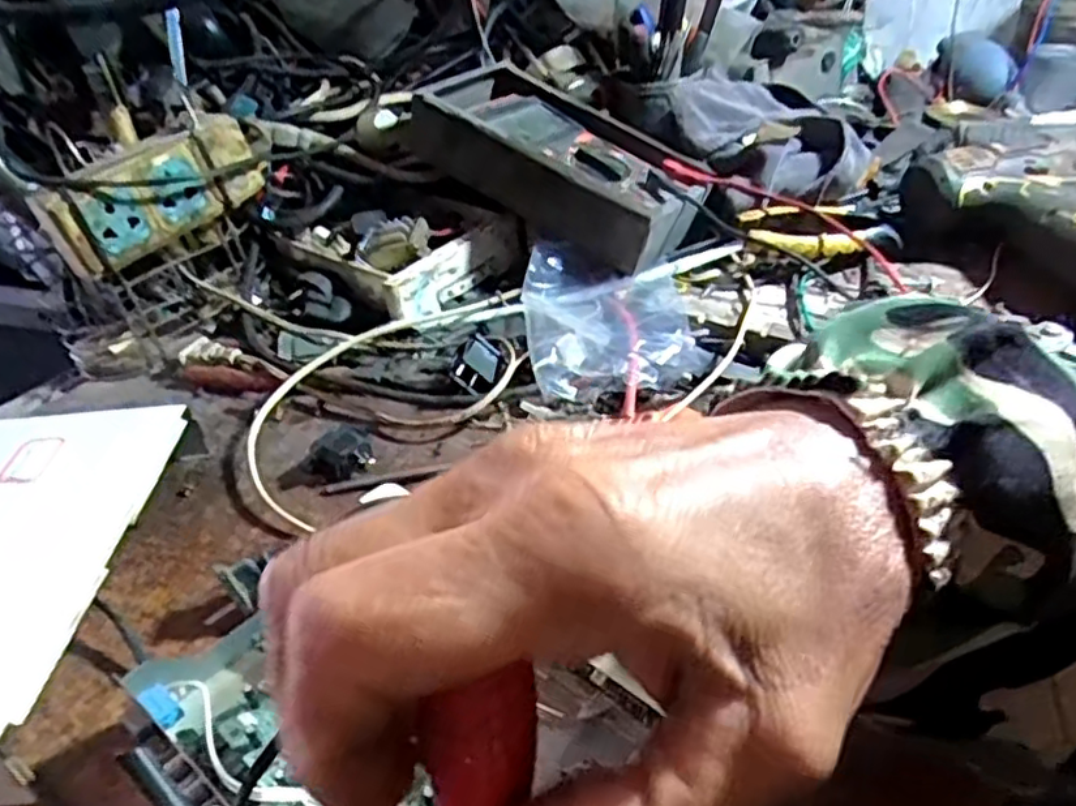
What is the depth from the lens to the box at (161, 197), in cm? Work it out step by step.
Edges: (53, 246), (266, 145)
True span parallel to the image plane ≈ 15.4 cm
Apparent span = √((266 - 53)² + (246 - 145)²) = 236 px
Focal length ≈ 810 px
Depth = focal length × true span / apparent span = 810 × 15.4 / 236 = 52.9 cm
